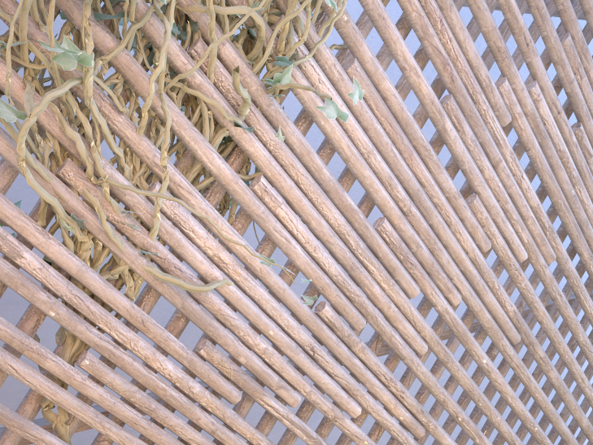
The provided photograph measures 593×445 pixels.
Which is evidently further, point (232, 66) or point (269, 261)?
point (232, 66)

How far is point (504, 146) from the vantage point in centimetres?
185

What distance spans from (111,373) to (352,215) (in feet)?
2.08

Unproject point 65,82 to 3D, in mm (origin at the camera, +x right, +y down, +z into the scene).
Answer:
(-348, -194, 1153)

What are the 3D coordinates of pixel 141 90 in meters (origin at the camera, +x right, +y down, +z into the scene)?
(-0.26, -0.20, 1.28)

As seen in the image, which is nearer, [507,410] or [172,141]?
[172,141]

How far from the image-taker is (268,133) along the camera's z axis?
143cm

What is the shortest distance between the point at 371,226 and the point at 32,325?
0.76 meters

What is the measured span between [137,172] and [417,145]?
0.67 m

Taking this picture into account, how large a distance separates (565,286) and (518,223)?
42 centimetres

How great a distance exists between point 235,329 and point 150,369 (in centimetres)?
20

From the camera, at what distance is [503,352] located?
1.90 metres

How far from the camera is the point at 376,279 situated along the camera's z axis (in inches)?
63.3

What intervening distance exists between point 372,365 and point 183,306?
1.70 ft

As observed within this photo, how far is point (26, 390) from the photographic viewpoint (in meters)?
2.45

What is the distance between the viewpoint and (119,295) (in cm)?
123

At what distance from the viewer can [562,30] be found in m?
2.07

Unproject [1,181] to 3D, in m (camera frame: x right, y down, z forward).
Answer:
(-0.48, -0.06, 1.18)

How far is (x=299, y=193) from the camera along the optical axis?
57.9 inches

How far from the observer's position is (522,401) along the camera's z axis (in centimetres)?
205

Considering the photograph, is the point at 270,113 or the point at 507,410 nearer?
the point at 270,113

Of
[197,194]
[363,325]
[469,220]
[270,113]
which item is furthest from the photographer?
[469,220]

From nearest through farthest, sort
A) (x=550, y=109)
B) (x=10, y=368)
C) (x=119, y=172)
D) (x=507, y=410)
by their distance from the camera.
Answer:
(x=10, y=368), (x=119, y=172), (x=550, y=109), (x=507, y=410)
